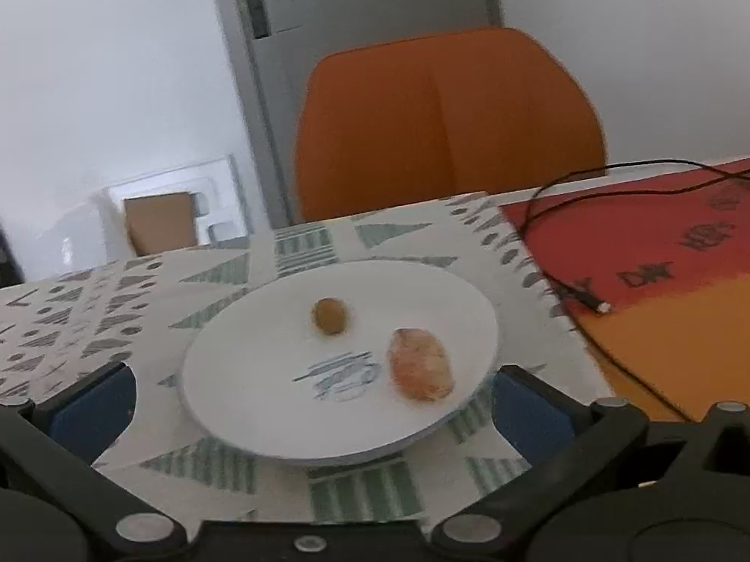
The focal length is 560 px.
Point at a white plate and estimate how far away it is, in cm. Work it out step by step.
Location: (242, 398)
Edges: (183, 401), (498, 328)
Size in the image = √((498 - 183)² + (401 - 328)²) = 323 px
Physical size ≈ 19.9 cm
Distance from the camera = focal length · physical size / size in the image = 560 · 19.9 / 323 = 34.5 cm
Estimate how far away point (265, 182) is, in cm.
186.2
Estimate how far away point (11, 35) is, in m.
1.65
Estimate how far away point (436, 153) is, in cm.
85.4
